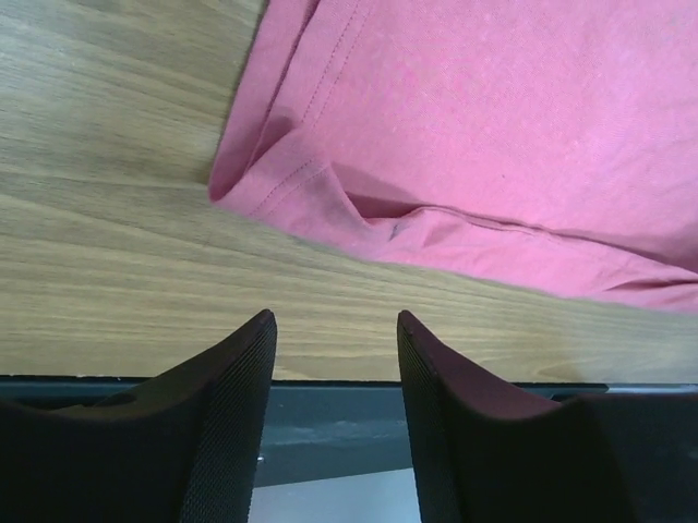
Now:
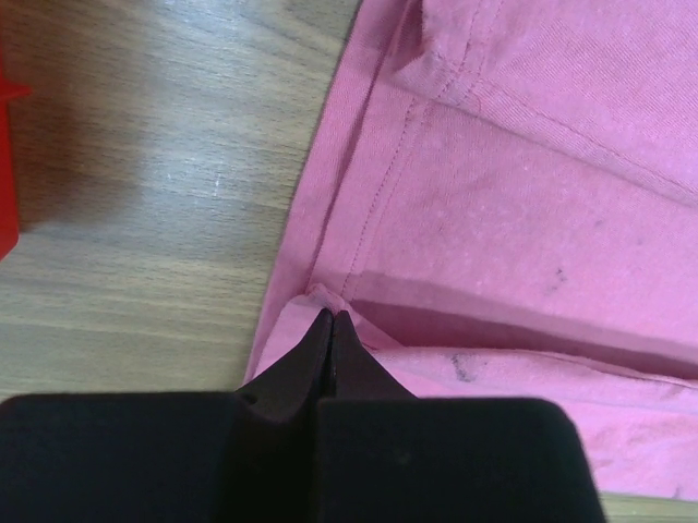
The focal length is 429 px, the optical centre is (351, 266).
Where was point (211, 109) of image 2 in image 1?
out of view
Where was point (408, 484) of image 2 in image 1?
on the gripper
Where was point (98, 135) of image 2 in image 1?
out of view
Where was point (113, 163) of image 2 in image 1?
out of view
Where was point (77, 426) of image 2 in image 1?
on the gripper
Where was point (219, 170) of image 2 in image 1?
out of view
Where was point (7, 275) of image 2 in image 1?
out of view
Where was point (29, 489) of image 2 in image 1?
on the gripper
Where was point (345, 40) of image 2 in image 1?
out of view
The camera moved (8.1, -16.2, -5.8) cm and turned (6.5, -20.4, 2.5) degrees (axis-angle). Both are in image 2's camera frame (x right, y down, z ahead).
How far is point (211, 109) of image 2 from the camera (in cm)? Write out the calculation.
Same point in image 1: out of view, so can't triangulate
Depth by eye: about 13.7 cm
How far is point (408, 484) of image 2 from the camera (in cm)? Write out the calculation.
Same point in image 1: it moves with the camera, so can't triangulate
Depth by eye: about 2.9 cm
